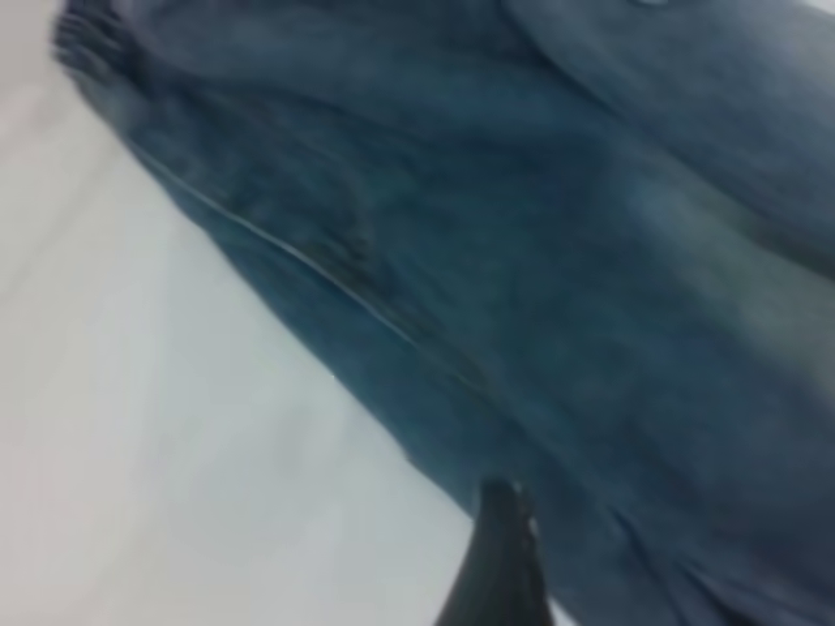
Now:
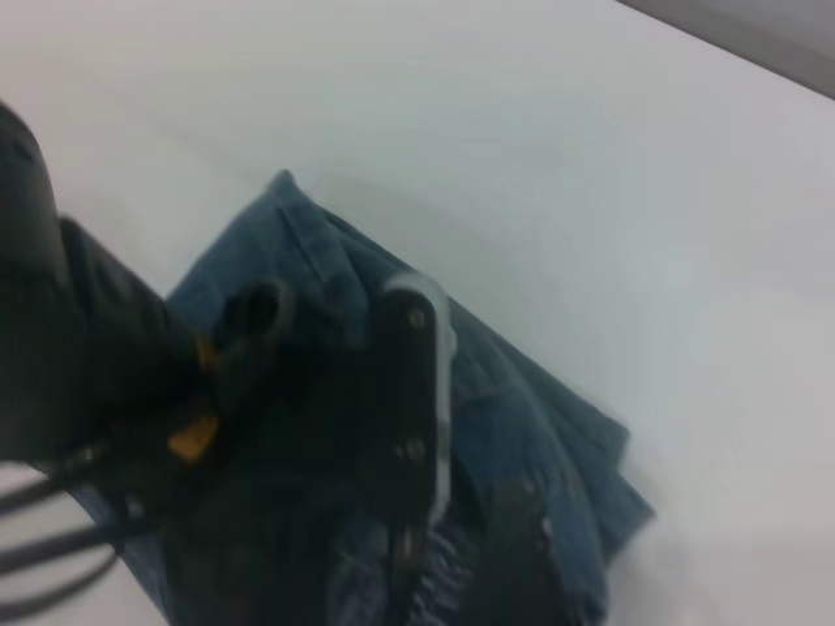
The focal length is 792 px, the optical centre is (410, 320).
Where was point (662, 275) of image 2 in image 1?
out of view
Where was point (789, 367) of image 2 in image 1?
out of view
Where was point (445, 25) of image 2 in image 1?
out of view
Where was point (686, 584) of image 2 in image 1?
out of view
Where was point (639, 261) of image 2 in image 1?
out of view
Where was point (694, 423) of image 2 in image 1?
out of view
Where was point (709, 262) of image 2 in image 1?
out of view
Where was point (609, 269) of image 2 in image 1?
out of view
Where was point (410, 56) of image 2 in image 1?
out of view
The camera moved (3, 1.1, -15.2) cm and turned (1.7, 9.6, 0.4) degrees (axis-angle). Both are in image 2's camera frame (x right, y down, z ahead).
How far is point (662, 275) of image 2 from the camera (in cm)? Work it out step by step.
Same point in image 1: out of view, so can't triangulate
Depth ≈ 40.9 cm
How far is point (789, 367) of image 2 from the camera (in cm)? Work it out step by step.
Same point in image 1: out of view, so can't triangulate
Depth ≈ 38.1 cm
